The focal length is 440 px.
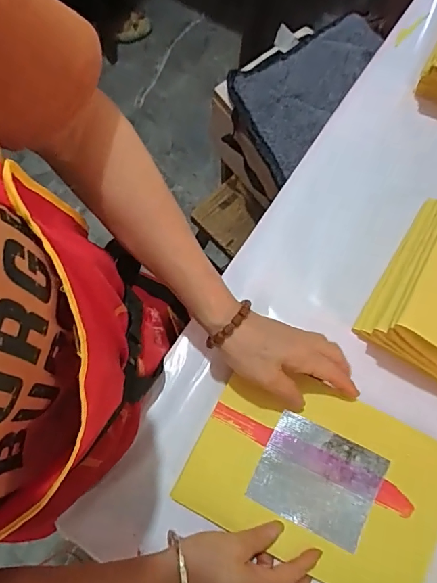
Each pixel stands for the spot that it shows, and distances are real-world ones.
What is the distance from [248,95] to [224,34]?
3.657 feet

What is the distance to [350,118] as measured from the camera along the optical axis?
551 mm

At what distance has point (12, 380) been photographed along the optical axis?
0.173m

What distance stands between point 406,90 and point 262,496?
0.477m

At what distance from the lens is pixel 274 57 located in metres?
0.809

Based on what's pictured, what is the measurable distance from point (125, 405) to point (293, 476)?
16.7 centimetres

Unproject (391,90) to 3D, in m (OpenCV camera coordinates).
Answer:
(0.195, -0.222, 0.556)

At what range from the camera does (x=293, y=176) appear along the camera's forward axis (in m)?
0.529

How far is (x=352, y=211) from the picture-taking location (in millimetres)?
525

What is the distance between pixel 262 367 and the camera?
13.90 inches

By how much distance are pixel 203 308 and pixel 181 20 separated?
1707mm

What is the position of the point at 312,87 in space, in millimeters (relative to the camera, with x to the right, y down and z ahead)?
(145, -316, 769)

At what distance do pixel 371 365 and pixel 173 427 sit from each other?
0.674ft

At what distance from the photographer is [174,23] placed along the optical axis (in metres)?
1.739

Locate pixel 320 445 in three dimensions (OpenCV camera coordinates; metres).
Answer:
(0.093, 0.146, 0.398)

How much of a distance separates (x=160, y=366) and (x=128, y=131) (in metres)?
0.214

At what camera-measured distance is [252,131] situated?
2.475 feet

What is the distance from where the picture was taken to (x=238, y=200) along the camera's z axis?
0.937m

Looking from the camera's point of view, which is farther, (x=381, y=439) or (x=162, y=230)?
(x=381, y=439)
